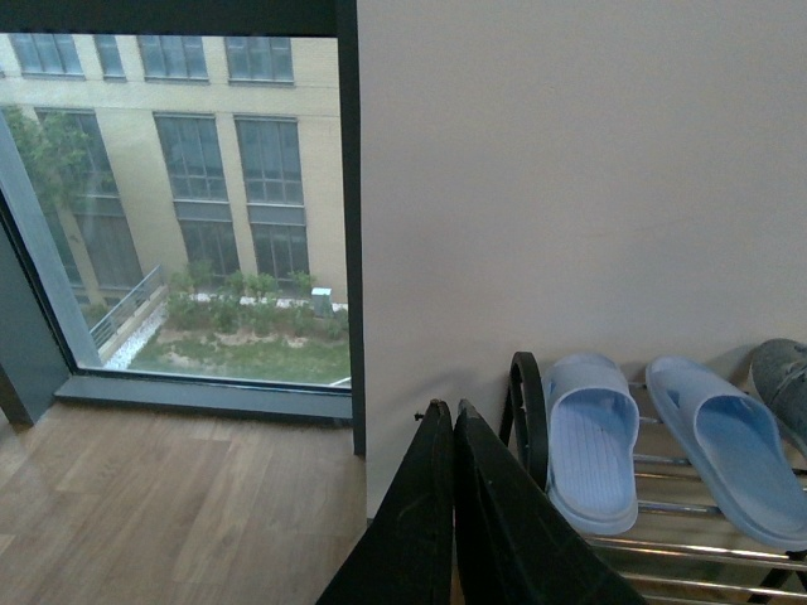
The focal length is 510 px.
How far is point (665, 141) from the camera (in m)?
0.50
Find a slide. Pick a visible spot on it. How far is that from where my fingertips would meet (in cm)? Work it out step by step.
Where the fingertips would meet: pixel (447, 415), depth ~ 10.2 cm
Slide: pixel (593, 440), depth ~ 51.8 cm
Forward = object depth - fingertip depth = 51.8 - 10.2 = 41.6 cm
Right of the fingertips ~ 18.6 cm
Down from the fingertips ~ 11.4 cm
Distance = sqrt(forward**2 + right**2 + down**2) = sqrt(41.6**2 + 18.6**2 + 11.4**2) = 47.0 cm
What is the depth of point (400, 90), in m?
0.48
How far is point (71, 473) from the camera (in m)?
1.08
